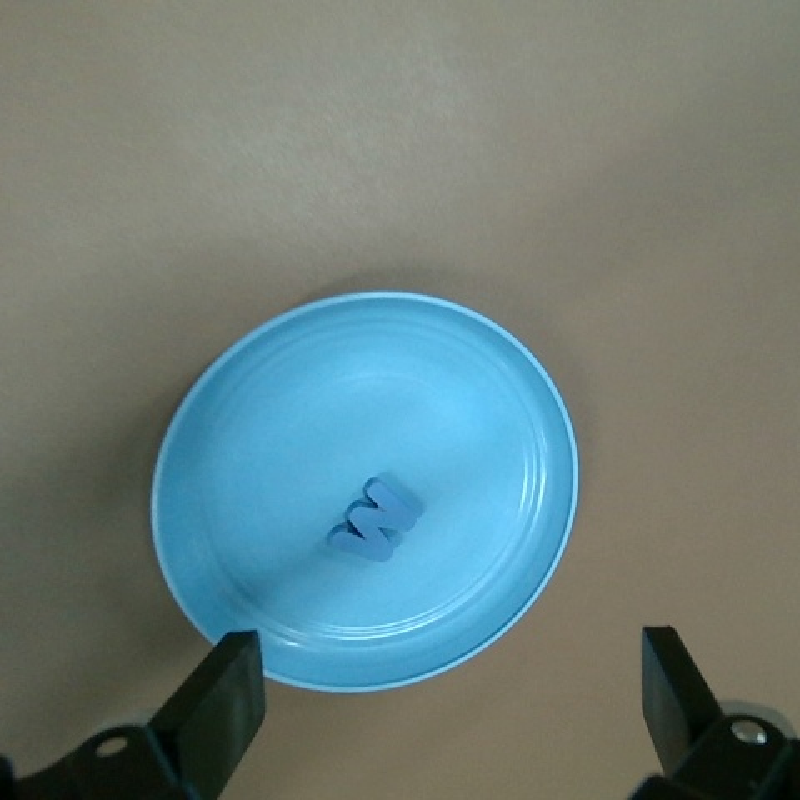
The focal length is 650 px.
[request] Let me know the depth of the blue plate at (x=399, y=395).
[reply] around 12.3 inches
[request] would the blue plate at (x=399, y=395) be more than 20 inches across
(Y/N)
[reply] N
